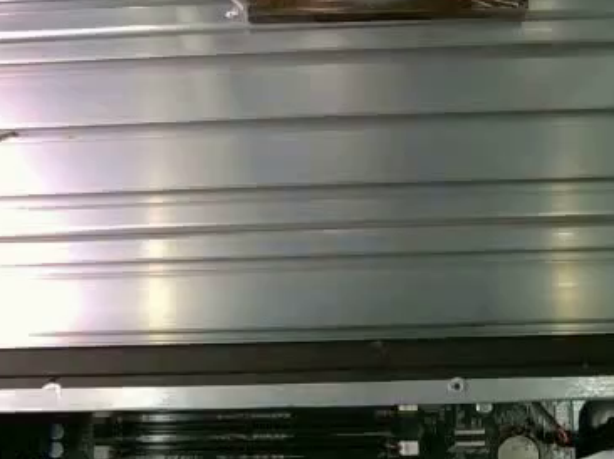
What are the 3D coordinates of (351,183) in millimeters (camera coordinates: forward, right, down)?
(379, 25, -25)

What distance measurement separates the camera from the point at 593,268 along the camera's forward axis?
0.362 meters

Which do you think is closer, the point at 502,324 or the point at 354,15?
the point at 502,324

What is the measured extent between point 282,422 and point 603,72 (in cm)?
26.6

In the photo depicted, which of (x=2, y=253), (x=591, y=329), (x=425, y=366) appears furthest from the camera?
(x=2, y=253)

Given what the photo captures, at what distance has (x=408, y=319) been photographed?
0.361 meters

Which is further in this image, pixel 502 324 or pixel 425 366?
pixel 502 324

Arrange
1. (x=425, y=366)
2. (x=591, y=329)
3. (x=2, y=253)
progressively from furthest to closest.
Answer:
1. (x=2, y=253)
2. (x=591, y=329)
3. (x=425, y=366)

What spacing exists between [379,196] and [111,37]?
7.26 inches

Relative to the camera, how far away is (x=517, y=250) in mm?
367

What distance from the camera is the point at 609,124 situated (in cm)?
37.8

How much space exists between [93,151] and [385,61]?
0.577 ft

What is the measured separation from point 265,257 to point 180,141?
0.084m

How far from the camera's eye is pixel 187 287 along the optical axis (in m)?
0.371

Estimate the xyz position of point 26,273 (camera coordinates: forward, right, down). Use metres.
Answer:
(0.376, -0.160, 0.025)

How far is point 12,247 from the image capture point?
0.379 metres

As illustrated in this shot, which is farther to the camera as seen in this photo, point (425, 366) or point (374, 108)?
point (374, 108)

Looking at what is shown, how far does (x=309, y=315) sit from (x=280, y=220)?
5.6 centimetres

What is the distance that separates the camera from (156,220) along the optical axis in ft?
1.243

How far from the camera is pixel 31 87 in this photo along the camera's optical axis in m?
0.399

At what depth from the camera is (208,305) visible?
14.50 inches

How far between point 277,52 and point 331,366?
25.6cm

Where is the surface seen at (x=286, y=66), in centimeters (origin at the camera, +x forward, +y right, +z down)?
(39.5, -1.2, -9.4)
